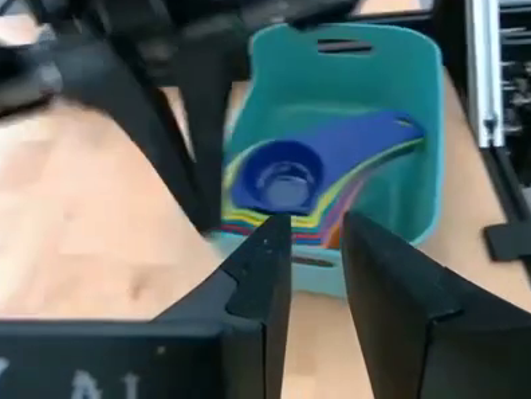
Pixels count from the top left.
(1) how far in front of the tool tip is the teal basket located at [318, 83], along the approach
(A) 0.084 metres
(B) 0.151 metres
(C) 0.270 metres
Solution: (C) 0.270 metres
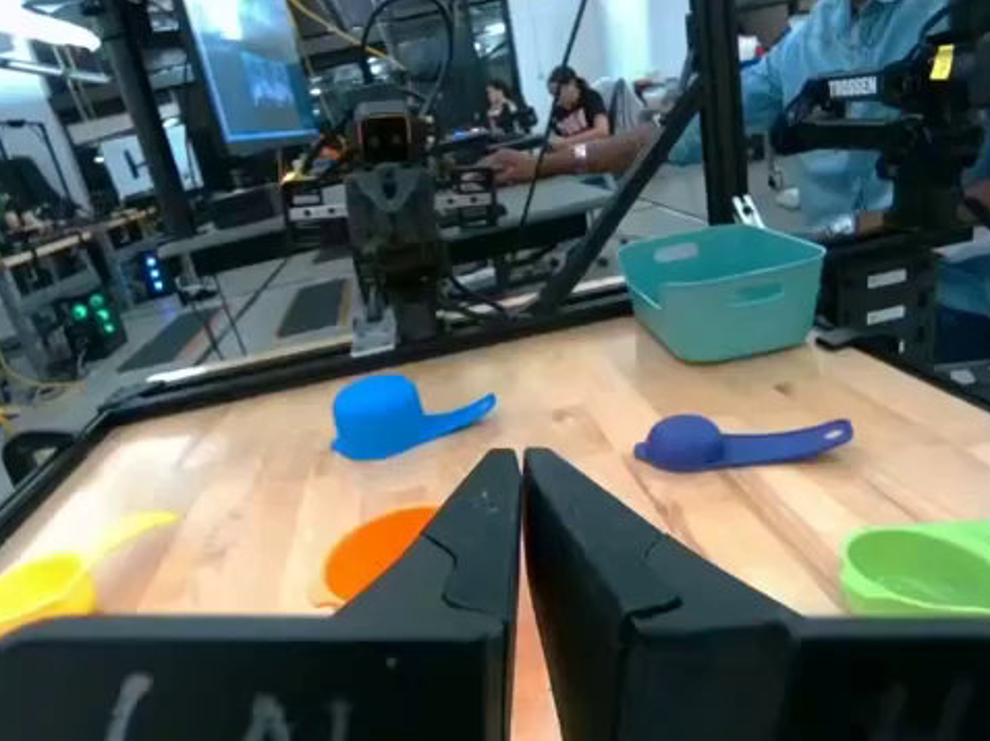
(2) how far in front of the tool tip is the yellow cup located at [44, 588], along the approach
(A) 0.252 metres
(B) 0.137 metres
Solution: (A) 0.252 metres
